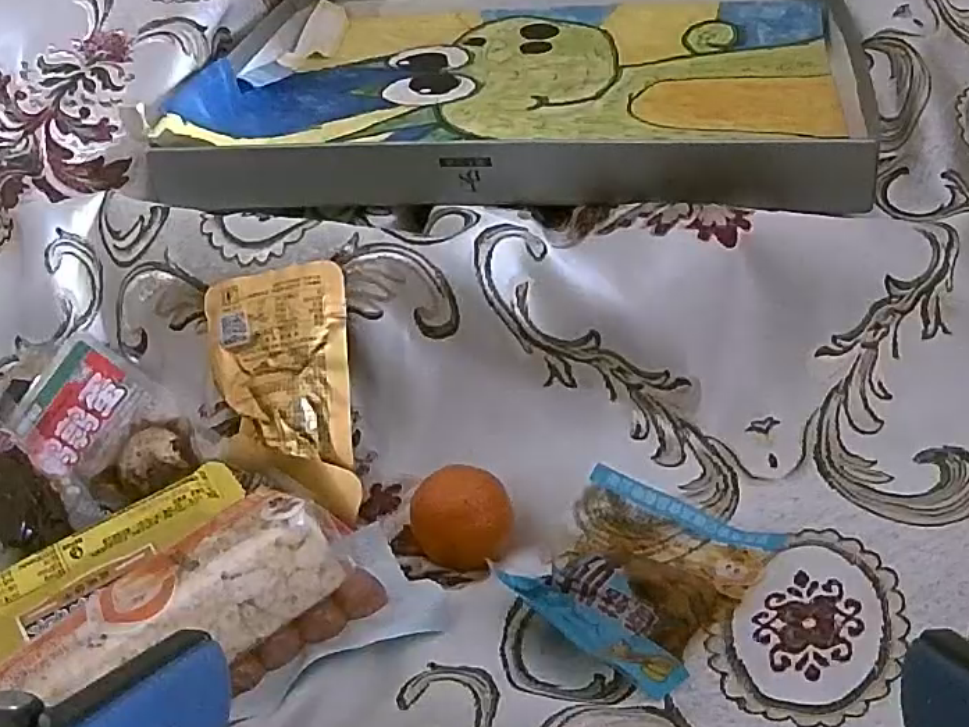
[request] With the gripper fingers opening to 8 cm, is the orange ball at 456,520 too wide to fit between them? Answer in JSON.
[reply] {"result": false}
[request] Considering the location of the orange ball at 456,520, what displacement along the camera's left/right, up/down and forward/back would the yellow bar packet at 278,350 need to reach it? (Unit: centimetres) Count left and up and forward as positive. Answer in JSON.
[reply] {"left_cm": -7.4, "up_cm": -5.8, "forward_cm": -4.7}
